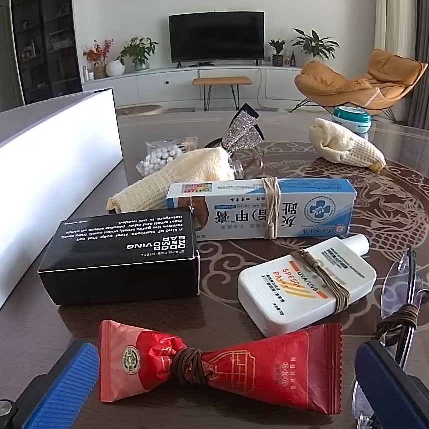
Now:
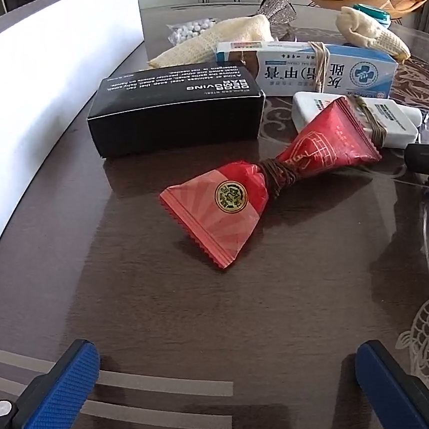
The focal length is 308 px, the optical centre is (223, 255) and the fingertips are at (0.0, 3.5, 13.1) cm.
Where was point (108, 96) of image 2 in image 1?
[60, 246]
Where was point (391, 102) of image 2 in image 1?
[346, 244]
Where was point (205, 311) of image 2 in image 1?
out of view
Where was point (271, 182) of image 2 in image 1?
[176, 372]
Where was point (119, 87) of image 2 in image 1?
[72, 236]
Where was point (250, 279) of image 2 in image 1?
out of view
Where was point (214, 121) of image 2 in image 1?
[152, 282]
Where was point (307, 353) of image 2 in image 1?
out of view
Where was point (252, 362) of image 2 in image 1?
out of view
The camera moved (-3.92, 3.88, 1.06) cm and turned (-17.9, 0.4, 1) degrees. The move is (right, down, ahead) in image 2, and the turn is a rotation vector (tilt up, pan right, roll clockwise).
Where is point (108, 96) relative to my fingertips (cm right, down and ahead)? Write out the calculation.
Match in image 1: (60, 246)
Lens distortion: significant, but it mostly cancels in the depth
With the camera's turn undone = (60, 246) rotated by (17.9, -0.4, -1) degrees = (46, 148)
Disparity in x = 46 - 108 = -62 px
Pixels from centre = 46 - 223 = -177 px
Depth = (focal length · move right - pixels from centre · move ahead) / disparity = (308 · (-3.92) - (-177) · 1.06) / (-62) = (-1207.36 - (-187.62)) / (-62) = -1019.74 / (-62) = 16.4 cm
Right of the camera ≈ -7.3 cm
Down from the camera ≈ -9.9 cm
Offset = (right, down, depth) - fingertips = (-7.3, -9.9, 16.4) - (0.0, 3.5, 13.1) = (-7.3, -13.4, 3.3) cm
Would the fingertips close on that exact spot? no
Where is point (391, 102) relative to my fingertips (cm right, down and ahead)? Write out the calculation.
Match in image 1: (346, 244)
Lens distortion: too large to triangulate
Depth by eye ≈ 18.8 cm
Right of the camera ≈ 12.8 cm
Down from the camera ≈ -11.6 cm
Offset = (right, down, depth) - fingertips = (12.8, -11.6, 18.8) - (0.0, 3.5, 13.1) = (12.8, -15.1, 5.7) cm
Would the fingertips close on that exact spot? no
